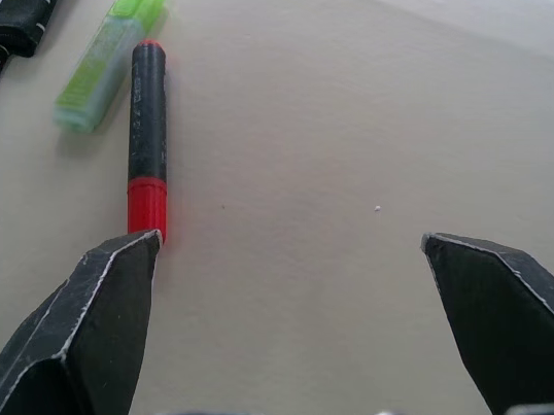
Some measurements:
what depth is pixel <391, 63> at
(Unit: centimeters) around 20.6 cm
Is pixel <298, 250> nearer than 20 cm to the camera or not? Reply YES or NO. YES
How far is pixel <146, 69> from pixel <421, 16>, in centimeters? around 14.9 cm
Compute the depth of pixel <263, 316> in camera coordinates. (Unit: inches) around 6.0 in
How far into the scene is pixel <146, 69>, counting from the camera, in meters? around 0.199 m
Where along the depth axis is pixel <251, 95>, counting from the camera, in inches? around 8.0 in
